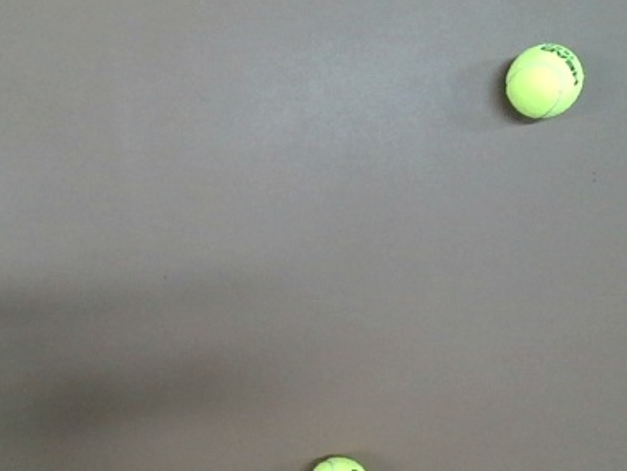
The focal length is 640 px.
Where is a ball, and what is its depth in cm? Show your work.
Position in the image: (544, 77)
Opposite edges: (544, 43), (544, 118)
Apparent size = 118 − 43 = 75 px
Physical size ≈ 6.6 cm
Depth = focal length × physical size ÷ apparent size = 640 × 6.6 ÷ 75 = 56.3 cm
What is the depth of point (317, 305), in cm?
67.5
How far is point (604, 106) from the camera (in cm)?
63.4
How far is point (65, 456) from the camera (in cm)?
71.1
